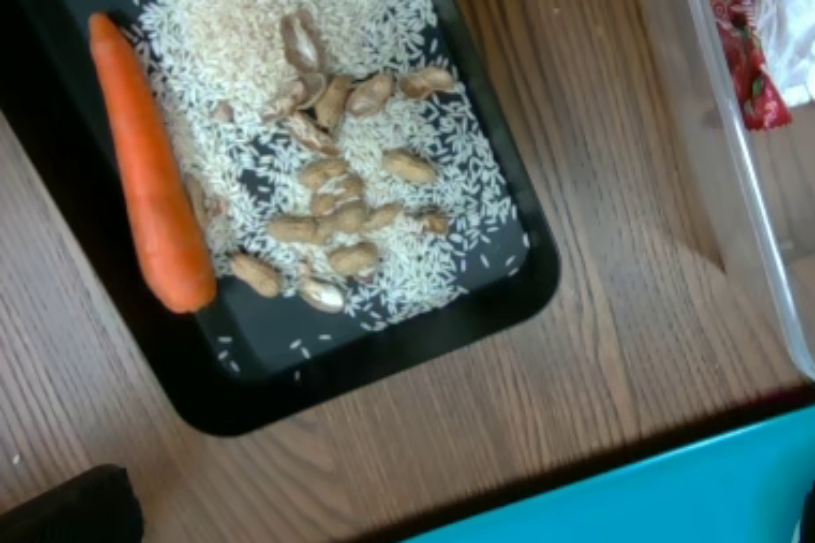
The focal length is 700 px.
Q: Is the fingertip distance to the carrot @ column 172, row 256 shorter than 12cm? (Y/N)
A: N.
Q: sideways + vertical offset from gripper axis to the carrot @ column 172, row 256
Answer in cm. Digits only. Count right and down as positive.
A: [-13.4, 6.3]
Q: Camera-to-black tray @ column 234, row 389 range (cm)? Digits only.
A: 35.0
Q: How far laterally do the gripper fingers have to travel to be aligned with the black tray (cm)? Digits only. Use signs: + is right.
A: -12.0
